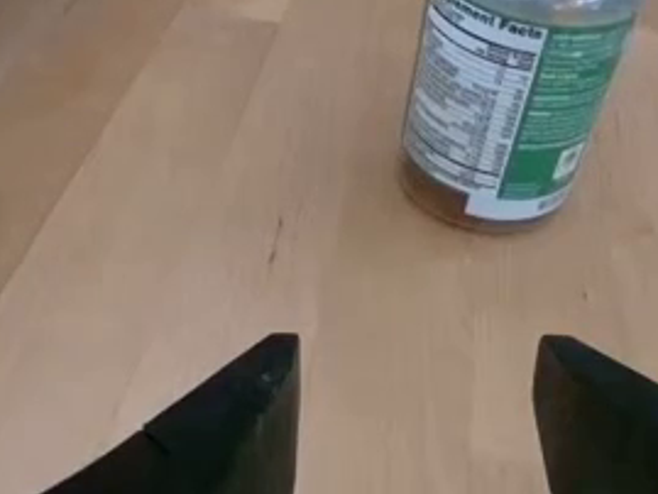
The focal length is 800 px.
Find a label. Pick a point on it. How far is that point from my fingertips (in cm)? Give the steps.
Where the fingertips would meet: pixel (418, 382), depth ~ 11.0 cm
Label: pixel (510, 74), depth ~ 22.8 cm
Ahead = object depth - fingertip depth = 22.8 - 11.0 = 11.8 cm
Right of the fingertips ~ 3.8 cm
Down from the fingertips ~ -6.8 cm
Total distance = sqrt(ahead**2 + right**2 + down**2) = sqrt(11.8**2 + 3.8**2 + (-6.8)**2) = 14.1 cm
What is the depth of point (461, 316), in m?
0.246
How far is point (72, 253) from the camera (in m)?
0.247
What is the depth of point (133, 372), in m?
0.217
